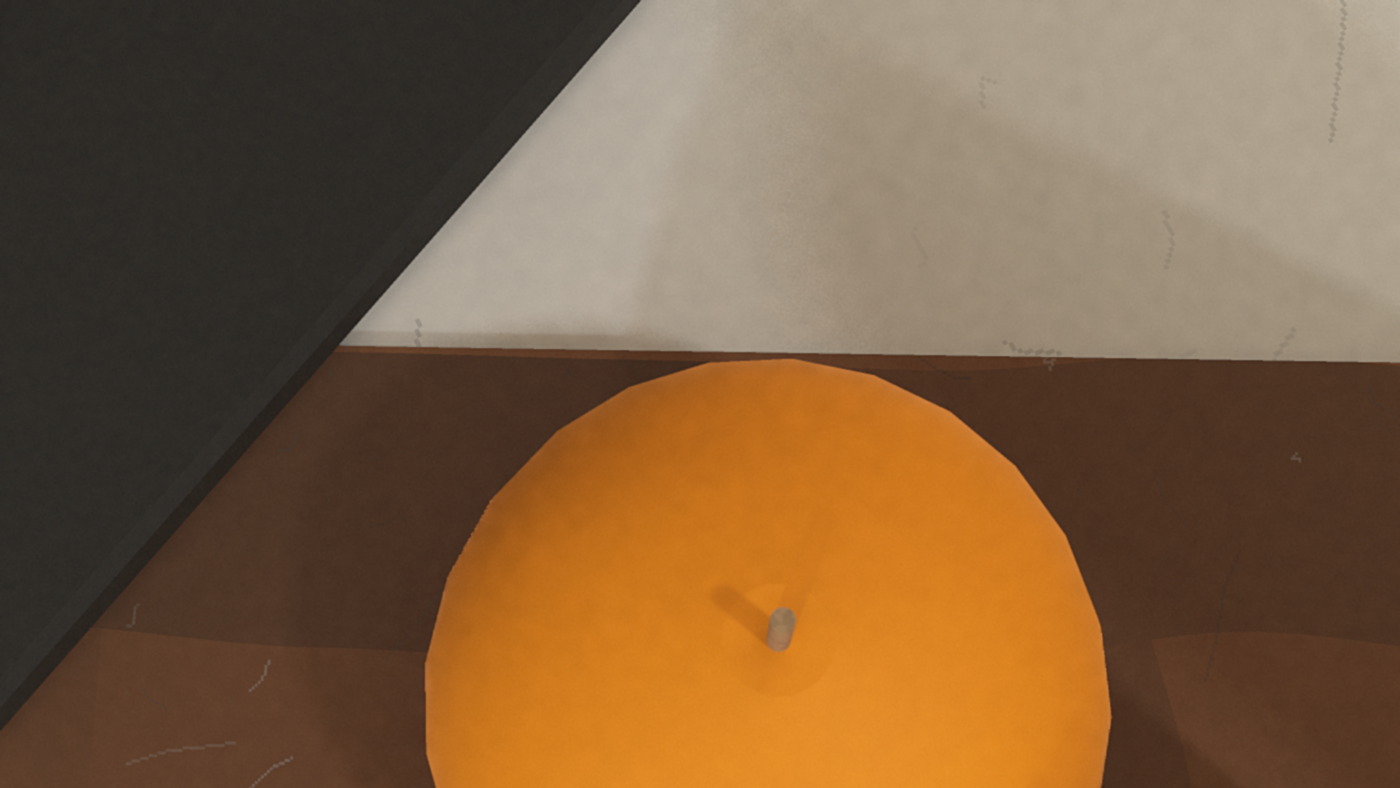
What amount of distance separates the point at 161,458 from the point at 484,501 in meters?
0.045

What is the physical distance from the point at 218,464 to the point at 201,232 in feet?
0.111

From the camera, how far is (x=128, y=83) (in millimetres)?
286

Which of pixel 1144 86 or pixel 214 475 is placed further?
pixel 1144 86

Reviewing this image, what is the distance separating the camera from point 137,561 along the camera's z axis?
0.884 ft

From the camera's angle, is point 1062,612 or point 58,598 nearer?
point 1062,612

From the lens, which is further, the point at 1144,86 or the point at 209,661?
the point at 1144,86

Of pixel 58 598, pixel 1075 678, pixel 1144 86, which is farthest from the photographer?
pixel 1144 86

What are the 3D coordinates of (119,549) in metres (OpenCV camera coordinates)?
(-0.079, 0.021, 0.266)

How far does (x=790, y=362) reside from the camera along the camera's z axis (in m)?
0.228

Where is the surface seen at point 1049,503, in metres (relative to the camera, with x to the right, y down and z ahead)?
(0.050, 0.016, 0.278)

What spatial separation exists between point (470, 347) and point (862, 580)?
103 mm

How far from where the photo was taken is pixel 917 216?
0.293 metres

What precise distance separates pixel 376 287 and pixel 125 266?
1.39 inches

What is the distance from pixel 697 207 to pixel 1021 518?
95 mm

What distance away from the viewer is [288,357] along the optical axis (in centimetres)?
27.4

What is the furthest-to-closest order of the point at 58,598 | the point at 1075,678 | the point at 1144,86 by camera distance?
the point at 1144,86 → the point at 58,598 → the point at 1075,678

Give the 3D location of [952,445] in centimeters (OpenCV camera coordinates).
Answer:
(2.8, 0.6, 21.7)

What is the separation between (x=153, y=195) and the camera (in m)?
0.281

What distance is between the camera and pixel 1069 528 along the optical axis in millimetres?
277

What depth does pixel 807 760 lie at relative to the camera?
7.68 inches

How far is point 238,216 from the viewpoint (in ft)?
0.919

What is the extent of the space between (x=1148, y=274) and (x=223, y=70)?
0.139 m
